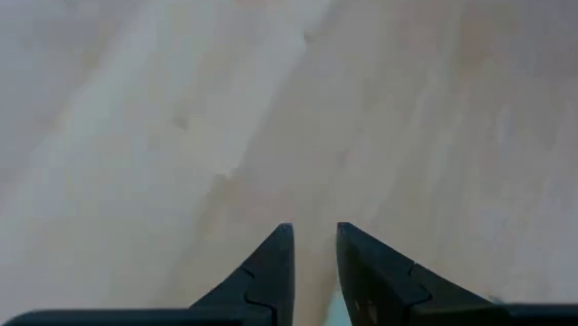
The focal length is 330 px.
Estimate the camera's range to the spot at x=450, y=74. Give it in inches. 7.7 inches from the camera.
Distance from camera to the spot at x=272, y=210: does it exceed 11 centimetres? yes
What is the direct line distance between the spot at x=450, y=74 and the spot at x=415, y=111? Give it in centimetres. They're about 3.4 centimetres apart.
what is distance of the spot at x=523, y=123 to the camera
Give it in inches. Roughly 7.4 inches.
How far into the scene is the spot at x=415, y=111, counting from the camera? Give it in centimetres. The depth is 18.5 centimetres.
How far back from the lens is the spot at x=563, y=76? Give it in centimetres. About 20.0 centimetres from the camera.
